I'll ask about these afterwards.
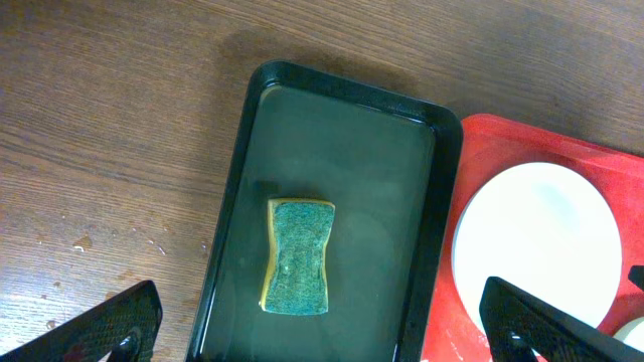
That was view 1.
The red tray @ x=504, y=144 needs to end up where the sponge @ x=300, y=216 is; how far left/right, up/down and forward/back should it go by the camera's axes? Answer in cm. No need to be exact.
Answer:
21 centimetres to the left, 7 centimetres down, 7 centimetres back
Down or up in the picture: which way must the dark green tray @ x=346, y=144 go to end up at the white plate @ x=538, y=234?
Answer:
down
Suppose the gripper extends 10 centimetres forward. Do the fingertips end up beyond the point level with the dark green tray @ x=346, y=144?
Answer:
no
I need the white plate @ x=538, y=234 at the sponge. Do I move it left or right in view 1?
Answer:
left
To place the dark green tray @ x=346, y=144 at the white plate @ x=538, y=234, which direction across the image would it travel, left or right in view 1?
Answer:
right
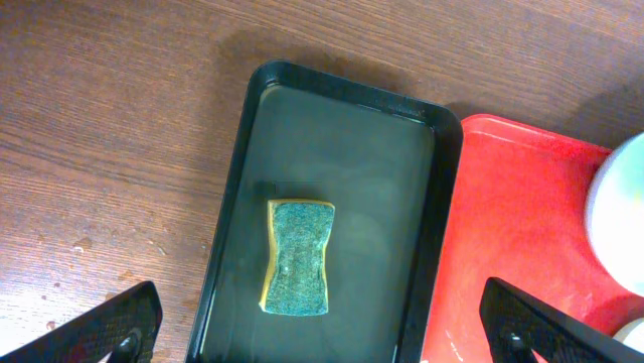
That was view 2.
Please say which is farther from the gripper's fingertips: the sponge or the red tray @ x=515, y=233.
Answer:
the red tray
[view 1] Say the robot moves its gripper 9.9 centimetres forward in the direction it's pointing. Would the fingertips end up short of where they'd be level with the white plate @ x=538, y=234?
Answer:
yes
